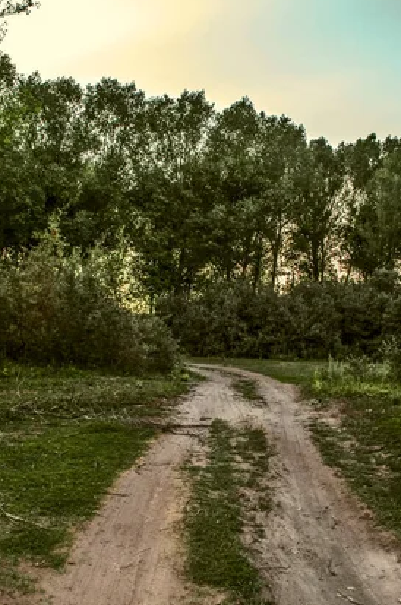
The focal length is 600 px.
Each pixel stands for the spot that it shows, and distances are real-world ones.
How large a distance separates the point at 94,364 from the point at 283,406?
19.1ft

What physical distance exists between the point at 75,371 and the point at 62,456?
7.12 meters

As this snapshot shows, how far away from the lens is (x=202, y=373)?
64.4 feet

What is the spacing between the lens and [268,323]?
1128 inches

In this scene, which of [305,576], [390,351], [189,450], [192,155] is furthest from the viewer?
[192,155]

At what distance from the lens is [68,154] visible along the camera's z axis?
36901mm

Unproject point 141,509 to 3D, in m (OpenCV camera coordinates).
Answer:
(-0.65, 2.27, 6.61)

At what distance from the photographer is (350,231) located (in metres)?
44.4

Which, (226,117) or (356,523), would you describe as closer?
(356,523)

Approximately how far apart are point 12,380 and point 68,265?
14.8 feet

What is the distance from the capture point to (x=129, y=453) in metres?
8.61

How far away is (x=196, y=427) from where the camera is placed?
35.2 ft

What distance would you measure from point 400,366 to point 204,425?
6.62 meters

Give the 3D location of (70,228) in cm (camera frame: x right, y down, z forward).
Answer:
(-720, -411, 3335)

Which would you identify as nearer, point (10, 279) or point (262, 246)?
point (10, 279)

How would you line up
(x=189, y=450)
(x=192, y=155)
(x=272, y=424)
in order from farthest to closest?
(x=192, y=155) → (x=272, y=424) → (x=189, y=450)

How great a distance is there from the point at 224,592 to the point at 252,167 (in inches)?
1418

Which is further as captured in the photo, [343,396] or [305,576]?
[343,396]

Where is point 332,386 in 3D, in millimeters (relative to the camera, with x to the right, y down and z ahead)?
(3170, 2014, 14549)

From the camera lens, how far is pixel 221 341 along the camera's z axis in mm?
29401

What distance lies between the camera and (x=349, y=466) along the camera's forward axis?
27.9 feet

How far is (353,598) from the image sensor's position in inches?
199

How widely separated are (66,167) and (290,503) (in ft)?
104
